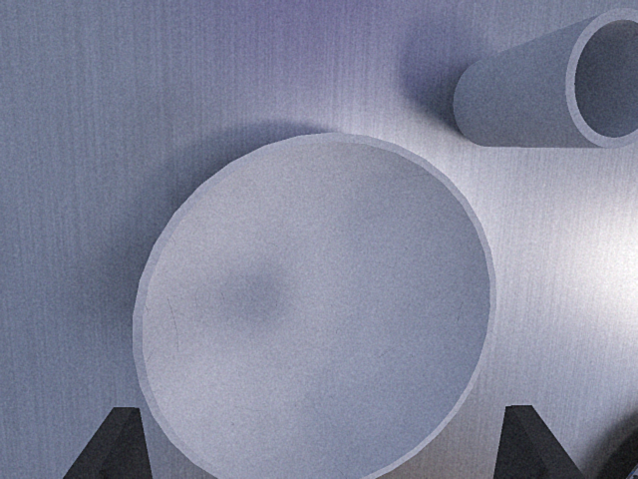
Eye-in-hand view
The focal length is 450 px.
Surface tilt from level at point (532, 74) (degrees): 89
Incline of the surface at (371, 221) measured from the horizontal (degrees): 22
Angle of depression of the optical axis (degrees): 71
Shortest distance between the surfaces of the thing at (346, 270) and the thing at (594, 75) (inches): 1.1
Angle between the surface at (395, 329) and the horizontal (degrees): 20
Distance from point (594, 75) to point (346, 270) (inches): 4.8
